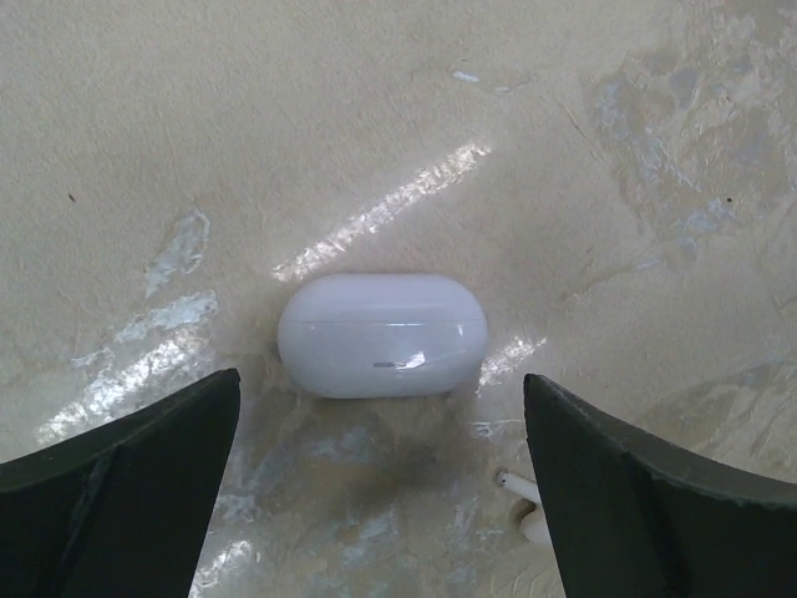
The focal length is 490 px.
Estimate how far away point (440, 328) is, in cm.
15.1
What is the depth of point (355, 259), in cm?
17.0
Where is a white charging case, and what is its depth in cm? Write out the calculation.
Location: (361, 335)
Edge pixels: (278, 336), (486, 336)
Size in the image = 486 − 278 = 208 px
Actual size ≈ 6.5 cm
Distance = focal length × actual size / size in the image = 490 × 6.5 / 208 = 15.3 cm
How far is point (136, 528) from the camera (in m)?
0.089
